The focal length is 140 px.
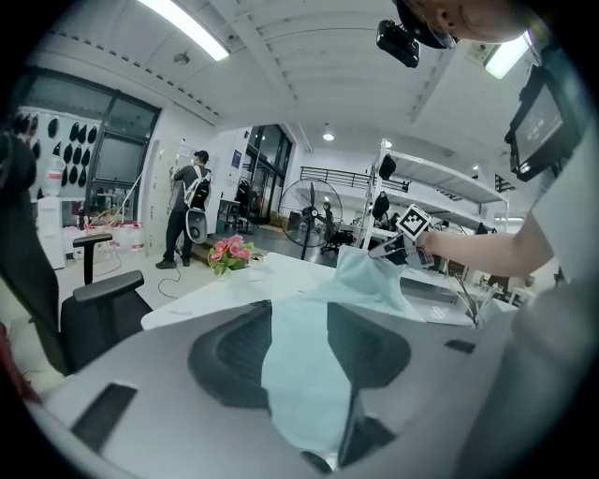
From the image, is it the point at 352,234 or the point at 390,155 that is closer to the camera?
the point at 390,155

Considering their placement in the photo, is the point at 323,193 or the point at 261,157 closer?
the point at 323,193

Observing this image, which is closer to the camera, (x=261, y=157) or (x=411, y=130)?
(x=411, y=130)

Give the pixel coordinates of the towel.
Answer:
(360, 281)

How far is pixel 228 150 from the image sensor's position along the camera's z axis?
3031mm

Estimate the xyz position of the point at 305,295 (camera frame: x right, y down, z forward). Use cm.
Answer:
(2.1, 19.2, 43.9)

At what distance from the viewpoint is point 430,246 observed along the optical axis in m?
0.290

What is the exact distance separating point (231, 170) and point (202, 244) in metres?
2.131

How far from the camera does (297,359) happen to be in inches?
8.01

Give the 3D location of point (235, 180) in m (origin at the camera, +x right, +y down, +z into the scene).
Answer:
(-1.750, -1.545, 3.541)

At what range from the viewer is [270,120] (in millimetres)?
2137

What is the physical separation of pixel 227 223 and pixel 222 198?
2.165ft

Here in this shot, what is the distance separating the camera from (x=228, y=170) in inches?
127.37

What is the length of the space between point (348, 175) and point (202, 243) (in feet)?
23.179

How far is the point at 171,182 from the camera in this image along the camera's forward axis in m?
1.718

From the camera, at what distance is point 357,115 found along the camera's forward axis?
1702 mm

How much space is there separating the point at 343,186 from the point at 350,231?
4.888 m

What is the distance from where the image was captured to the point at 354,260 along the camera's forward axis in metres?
0.438
